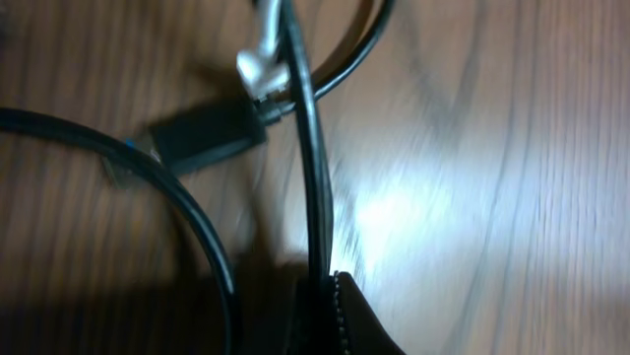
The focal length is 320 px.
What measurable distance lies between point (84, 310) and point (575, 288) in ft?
0.625

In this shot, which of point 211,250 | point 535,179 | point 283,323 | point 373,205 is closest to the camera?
point 283,323

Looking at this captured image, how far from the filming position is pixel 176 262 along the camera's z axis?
8.8 cm

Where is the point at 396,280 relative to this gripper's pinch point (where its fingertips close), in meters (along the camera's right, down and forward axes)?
(0.029, 0.002, 0.017)

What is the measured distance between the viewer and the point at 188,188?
0.090m

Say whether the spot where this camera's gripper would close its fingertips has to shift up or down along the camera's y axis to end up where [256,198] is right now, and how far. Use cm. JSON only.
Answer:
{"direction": "up", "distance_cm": 2.7}

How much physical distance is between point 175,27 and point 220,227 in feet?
0.190

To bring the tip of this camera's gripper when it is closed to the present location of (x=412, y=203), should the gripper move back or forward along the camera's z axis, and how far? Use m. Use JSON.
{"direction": "forward", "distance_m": 0.020}

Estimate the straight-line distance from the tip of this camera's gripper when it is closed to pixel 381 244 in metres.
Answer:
0.030

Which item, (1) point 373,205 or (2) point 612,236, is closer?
(1) point 373,205

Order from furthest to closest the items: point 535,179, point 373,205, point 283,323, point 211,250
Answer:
point 535,179, point 373,205, point 211,250, point 283,323

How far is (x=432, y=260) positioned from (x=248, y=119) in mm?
83

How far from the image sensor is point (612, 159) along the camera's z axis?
0.158 meters

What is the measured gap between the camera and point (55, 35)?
7.9cm

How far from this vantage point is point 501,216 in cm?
13.1

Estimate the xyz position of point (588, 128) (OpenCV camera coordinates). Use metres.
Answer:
(0.131, -0.024, 0.153)

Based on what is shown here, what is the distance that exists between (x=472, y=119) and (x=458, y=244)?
49 mm

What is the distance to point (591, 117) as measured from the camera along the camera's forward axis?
0.503 feet

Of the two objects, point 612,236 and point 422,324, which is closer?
point 422,324

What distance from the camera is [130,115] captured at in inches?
3.34

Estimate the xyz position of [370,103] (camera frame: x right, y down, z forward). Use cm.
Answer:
(1.8, -2.6, 11.1)

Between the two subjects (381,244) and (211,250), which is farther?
(381,244)

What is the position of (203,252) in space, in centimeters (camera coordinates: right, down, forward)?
(-3.2, 2.1, 9.0)

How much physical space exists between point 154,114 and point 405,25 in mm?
91

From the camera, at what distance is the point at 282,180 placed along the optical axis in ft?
0.325

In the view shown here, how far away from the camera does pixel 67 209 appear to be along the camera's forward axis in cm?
7.9
